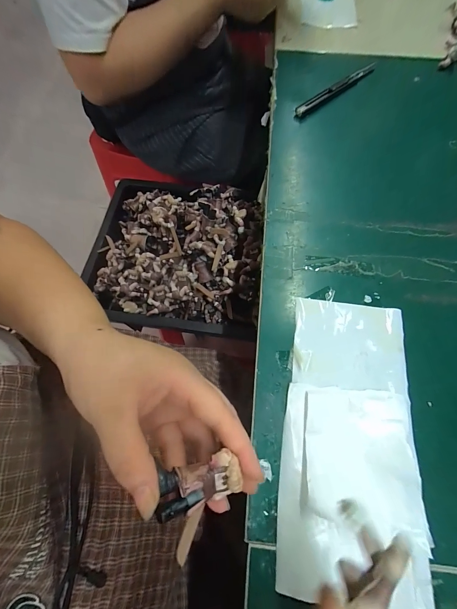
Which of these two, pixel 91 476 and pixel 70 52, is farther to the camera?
pixel 70 52

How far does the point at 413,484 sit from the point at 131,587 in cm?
26.6

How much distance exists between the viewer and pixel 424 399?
23.4cm

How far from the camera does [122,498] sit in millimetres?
266

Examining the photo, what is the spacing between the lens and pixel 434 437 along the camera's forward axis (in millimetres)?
222

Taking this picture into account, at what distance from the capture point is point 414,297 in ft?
0.889

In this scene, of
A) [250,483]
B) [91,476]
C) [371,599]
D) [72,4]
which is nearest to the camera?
[371,599]

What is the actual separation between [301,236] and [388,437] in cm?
20.3

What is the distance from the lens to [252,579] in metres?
0.189

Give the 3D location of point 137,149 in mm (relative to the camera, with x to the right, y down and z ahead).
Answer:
(-211, -360, 641)

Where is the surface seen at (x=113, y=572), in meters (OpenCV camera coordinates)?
(-0.101, 0.236, 0.243)

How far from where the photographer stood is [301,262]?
0.940ft

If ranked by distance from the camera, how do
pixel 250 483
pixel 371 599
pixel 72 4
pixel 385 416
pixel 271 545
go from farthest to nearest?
pixel 72 4 > pixel 385 416 > pixel 271 545 > pixel 250 483 > pixel 371 599

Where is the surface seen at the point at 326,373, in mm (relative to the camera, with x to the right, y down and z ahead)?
(85, 60, 240)

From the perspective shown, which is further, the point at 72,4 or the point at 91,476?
the point at 72,4

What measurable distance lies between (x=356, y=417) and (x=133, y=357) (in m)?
0.180

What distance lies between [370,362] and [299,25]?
1.841 feet

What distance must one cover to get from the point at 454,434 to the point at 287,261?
0.204 metres

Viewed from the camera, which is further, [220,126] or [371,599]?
[220,126]

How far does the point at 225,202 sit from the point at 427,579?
479mm

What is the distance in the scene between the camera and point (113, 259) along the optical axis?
1.617 ft

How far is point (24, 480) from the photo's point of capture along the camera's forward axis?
0.173 metres

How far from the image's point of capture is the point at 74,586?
219mm
